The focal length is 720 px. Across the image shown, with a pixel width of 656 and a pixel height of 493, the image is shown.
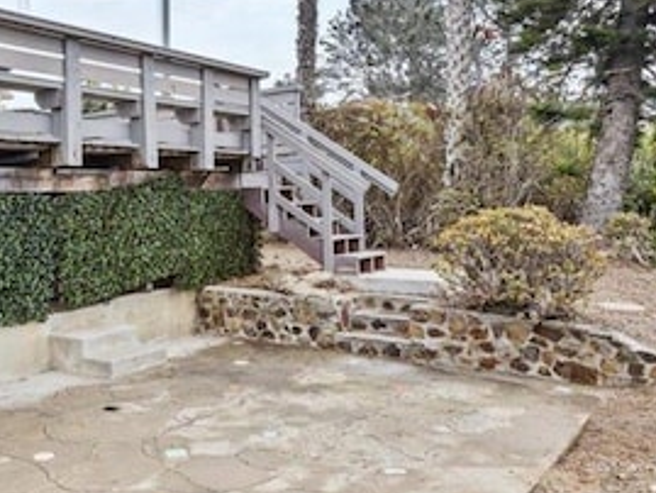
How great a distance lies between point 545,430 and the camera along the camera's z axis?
5.03 meters

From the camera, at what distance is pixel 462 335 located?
6.70 metres

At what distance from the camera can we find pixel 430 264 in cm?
940

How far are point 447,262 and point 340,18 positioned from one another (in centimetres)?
2267

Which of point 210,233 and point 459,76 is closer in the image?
point 210,233

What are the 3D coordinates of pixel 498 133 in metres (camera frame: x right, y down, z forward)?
(2.35, -1.66, 10.93)

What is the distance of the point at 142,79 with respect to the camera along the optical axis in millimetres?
6392

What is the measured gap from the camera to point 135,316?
700 centimetres

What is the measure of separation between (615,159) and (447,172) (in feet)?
7.38

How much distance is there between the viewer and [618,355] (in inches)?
242

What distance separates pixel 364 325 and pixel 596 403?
211 cm

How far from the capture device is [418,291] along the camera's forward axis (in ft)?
23.0

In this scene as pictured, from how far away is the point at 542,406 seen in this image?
560cm

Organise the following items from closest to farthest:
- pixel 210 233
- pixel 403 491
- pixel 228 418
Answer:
1. pixel 403 491
2. pixel 228 418
3. pixel 210 233

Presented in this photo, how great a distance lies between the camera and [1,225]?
5500mm

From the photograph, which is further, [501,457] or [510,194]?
[510,194]

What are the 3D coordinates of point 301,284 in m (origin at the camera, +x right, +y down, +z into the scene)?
(-0.34, 0.39, 7.82)

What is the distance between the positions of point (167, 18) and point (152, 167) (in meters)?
1.50

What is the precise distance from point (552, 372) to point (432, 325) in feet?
3.30

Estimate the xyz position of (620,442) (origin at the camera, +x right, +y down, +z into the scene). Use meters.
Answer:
(1.72, 1.18, 4.95)

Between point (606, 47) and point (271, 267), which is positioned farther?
point (606, 47)

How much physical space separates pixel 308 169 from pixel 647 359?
163 inches

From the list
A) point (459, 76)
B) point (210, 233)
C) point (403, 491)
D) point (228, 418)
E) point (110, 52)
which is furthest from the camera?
point (459, 76)
